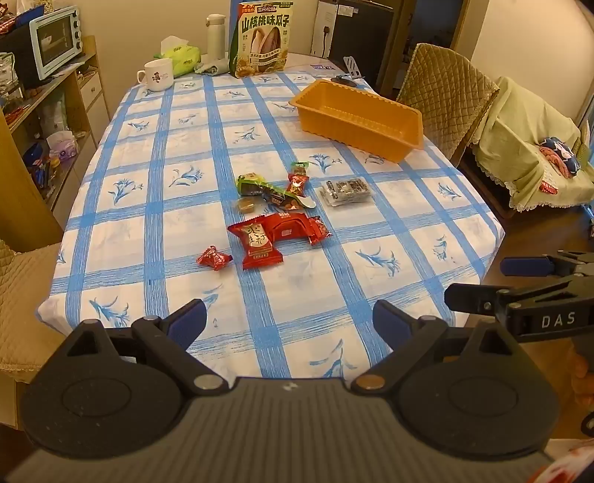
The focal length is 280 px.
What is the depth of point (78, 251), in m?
0.32
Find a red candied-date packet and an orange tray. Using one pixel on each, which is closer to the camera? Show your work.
Red candied-date packet: at (252, 232), depth ≈ 33.0 cm
Orange tray: at (362, 131), depth ≈ 48.7 cm
Depths: 33.0 < 48.7
Answer: red candied-date packet
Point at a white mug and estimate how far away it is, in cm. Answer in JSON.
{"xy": [157, 73], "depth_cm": 60.6}
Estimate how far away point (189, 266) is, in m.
0.33
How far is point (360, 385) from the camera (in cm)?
5.7
